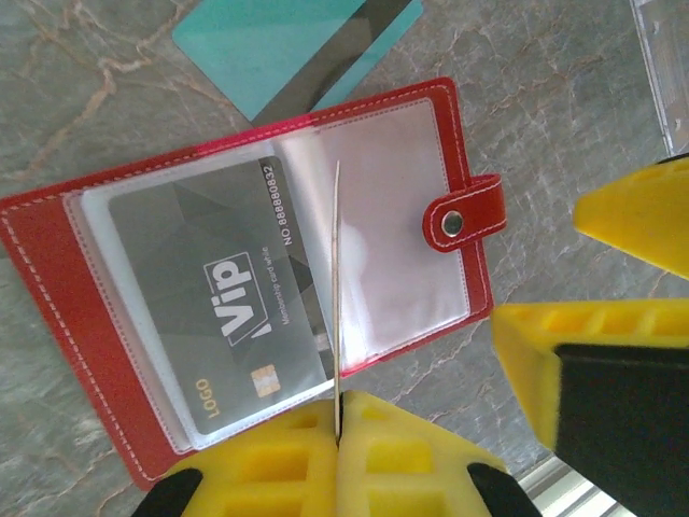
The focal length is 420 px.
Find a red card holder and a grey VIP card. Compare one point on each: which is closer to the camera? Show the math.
Red card holder: at (420, 214), depth ≈ 16.7 cm
Grey VIP card: at (211, 239), depth ≈ 13.5 cm
Comparison: 13.5 < 16.7
Answer: grey VIP card
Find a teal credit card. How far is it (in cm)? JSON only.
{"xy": [285, 58], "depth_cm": 14.7}
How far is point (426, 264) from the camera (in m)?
0.173
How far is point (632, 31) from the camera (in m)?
0.230
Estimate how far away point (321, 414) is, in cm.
8.1
